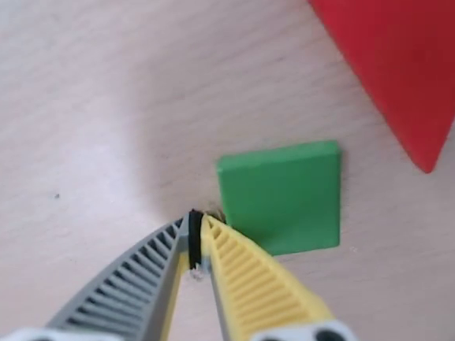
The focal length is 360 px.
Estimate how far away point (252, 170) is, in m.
0.112
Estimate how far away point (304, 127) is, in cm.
10.7
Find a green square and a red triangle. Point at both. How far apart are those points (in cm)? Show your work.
Green square: pixel (281, 191), depth ≈ 11.7 cm
Red triangle: pixel (406, 39), depth ≈ 9.6 cm
Gap across the image ≈ 5.1 cm
Depth gap = 11.7 - 9.6 = 2.1 cm
Straight-line distance = √(gap across the image² + depth gap²) = √(5.1² + 2.1²) = 5.5 cm
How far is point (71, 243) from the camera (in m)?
0.124
